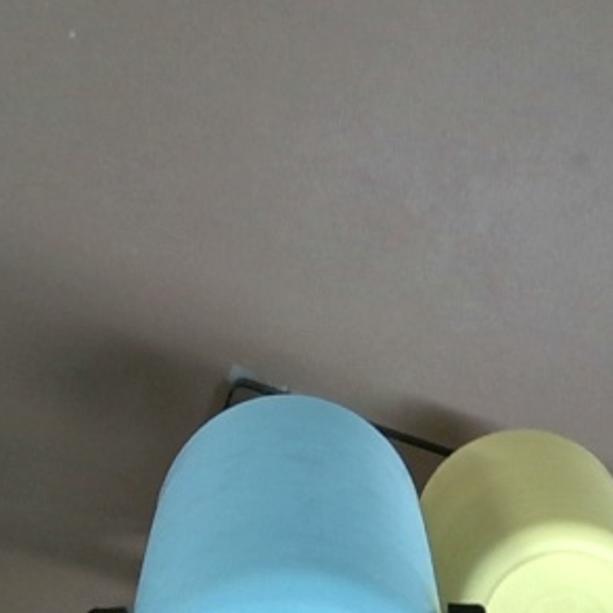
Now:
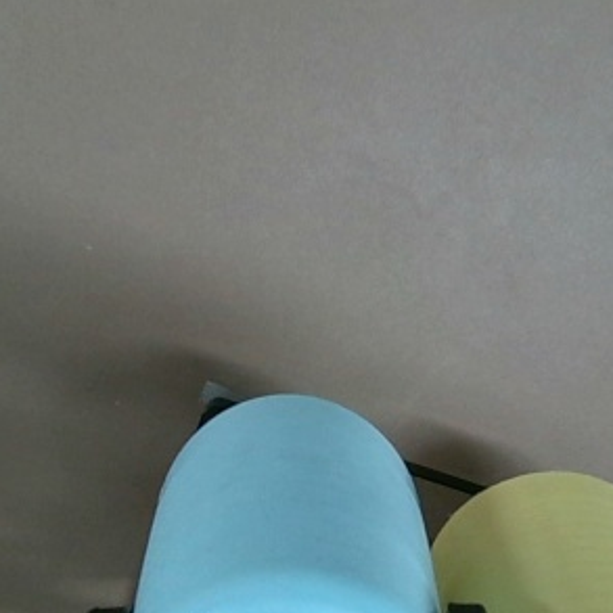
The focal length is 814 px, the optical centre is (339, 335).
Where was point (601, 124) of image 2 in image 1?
[565, 148]
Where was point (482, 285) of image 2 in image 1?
[465, 283]
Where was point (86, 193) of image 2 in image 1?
[133, 205]
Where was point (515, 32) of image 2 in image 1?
[492, 71]
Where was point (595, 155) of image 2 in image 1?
[559, 174]
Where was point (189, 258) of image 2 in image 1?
[218, 260]
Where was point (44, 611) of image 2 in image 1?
[95, 561]
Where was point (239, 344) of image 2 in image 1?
[260, 332]
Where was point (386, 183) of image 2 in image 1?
[384, 197]
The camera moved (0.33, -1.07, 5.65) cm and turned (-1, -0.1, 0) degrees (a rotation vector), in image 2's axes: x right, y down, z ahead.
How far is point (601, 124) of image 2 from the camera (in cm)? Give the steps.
Match in image 1: (565, 148)
Lens distortion: small
Corrected for the turn = (565, 148) rotated by (1, 0.1, 0) degrees = (567, 133)
Parallax in x = 567 - 601 = -34 px
Pixels from centre = 567 - 339 = 228 px
Depth = (focal length * move right - pixels from centre * move ahead) / parallax = (814 * 0.33 - 228 * 5.65) / (-34) = (268.62 - 1288.2) / (-34) = -1019.58 / (-34) = 30.0 cm
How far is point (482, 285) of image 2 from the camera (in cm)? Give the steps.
Match in image 1: (465, 283)
Lens distortion: small
Corrected for the turn = (465, 283) rotated by (1, 0.1, 0) degrees = (467, 269)
Parallax in y = 269 - 285 = -16 px
Pixels from centre = 269 - 335 = -66 px
Depth = (focal length * move down - pixels from centre * move ahead) / parallax = (814 * (-1.07) - (-66) * 5.65) / (-16) = (-870.98 - (-372.9)) / (-16) = -498.08 / (-16) = 31.1 cm
